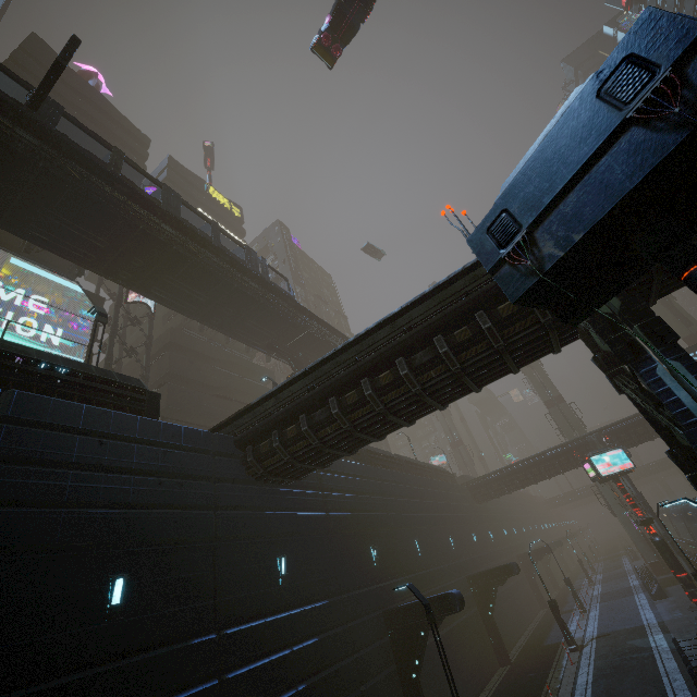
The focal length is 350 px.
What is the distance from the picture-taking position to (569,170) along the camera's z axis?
368 centimetres

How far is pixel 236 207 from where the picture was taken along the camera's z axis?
171 feet

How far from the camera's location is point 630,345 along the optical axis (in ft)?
26.2

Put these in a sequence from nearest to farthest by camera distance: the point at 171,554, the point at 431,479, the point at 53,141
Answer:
the point at 171,554
the point at 53,141
the point at 431,479

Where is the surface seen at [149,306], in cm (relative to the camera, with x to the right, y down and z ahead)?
(-1557, -328, 2730)

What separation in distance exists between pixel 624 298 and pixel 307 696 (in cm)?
1442

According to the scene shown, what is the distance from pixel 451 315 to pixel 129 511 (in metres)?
10.4

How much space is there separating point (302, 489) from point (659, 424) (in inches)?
507

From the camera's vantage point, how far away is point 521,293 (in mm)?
4121

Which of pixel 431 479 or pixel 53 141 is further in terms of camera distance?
pixel 431 479

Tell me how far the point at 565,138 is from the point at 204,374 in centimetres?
2956

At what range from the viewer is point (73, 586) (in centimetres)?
780

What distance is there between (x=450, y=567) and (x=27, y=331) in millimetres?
29469

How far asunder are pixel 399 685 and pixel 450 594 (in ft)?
13.4

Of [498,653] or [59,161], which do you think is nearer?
[59,161]

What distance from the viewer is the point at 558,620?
69.5ft

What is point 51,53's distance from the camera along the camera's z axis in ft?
114

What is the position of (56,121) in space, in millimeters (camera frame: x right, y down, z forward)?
(-13019, -10109, 15516)

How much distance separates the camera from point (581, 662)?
61.1ft

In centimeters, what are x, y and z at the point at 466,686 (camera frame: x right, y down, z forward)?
(616, 1762, 1816)

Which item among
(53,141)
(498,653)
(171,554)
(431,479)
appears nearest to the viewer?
(171,554)

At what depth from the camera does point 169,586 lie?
9.35 meters
